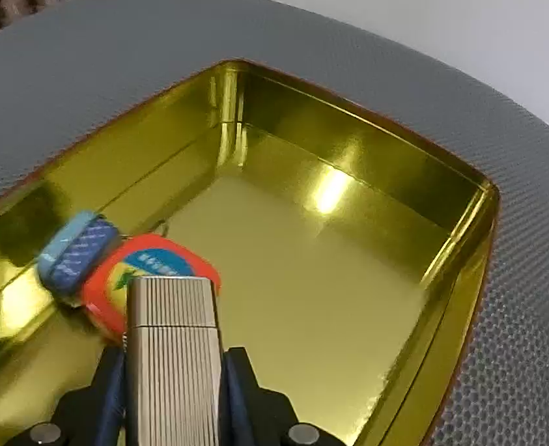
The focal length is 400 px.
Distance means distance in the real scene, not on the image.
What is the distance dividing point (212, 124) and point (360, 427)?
0.200 meters

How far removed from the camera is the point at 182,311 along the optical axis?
118mm

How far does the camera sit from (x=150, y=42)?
14.69 inches

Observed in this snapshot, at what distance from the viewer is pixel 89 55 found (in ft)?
1.152

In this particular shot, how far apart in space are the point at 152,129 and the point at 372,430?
0.187 metres

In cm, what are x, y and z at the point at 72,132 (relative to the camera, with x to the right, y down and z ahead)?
(-14.8, -7.1, 26.8)

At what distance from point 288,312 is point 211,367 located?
0.085m

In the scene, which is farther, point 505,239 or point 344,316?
point 505,239

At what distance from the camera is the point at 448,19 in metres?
0.359

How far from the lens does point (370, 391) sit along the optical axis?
0.168 meters

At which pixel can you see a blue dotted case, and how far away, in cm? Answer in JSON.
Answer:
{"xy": [75, 254], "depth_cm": 14.7}

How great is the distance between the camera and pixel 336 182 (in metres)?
0.251

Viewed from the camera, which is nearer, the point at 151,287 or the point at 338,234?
the point at 151,287

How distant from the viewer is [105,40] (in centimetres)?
37.5

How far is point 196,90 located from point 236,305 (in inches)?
5.03

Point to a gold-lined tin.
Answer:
(459, 250)

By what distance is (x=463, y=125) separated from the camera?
335 mm

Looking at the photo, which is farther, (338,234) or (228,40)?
(228,40)

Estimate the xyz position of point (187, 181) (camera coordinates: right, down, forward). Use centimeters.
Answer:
(-5.1, -2.5, 23.5)
